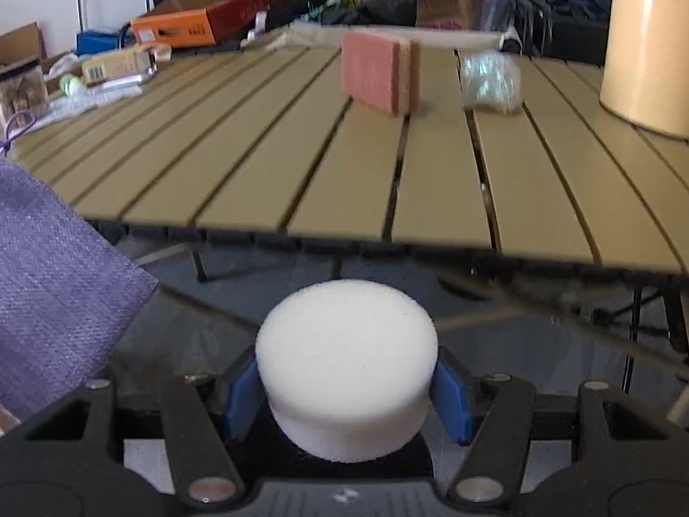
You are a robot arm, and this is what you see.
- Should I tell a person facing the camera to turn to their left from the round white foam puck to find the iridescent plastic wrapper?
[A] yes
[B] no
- [A]
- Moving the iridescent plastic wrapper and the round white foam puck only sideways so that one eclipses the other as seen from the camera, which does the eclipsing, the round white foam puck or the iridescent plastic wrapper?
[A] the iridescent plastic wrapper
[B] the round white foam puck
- [B]
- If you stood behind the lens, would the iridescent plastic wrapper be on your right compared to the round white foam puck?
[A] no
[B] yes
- [B]
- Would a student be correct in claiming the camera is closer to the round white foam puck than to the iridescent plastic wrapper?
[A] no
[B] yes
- [B]
